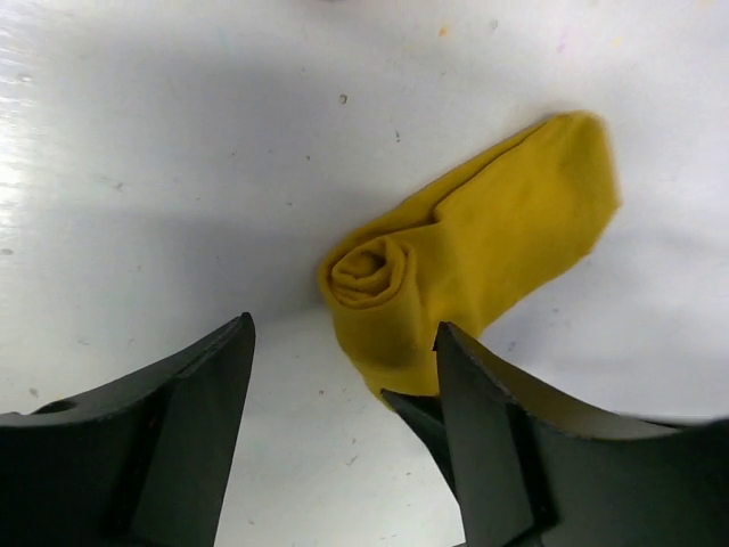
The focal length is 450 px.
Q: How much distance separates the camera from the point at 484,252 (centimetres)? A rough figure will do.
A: Looks like 20 centimetres.
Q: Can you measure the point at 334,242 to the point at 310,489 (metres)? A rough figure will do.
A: Roughly 0.14 metres.
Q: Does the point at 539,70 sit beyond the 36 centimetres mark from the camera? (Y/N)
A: N
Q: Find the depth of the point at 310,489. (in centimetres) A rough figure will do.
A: About 23 centimetres.
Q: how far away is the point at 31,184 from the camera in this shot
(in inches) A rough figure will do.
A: Its depth is about 5 inches.
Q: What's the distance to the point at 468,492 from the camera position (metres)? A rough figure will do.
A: Its depth is about 0.11 metres.
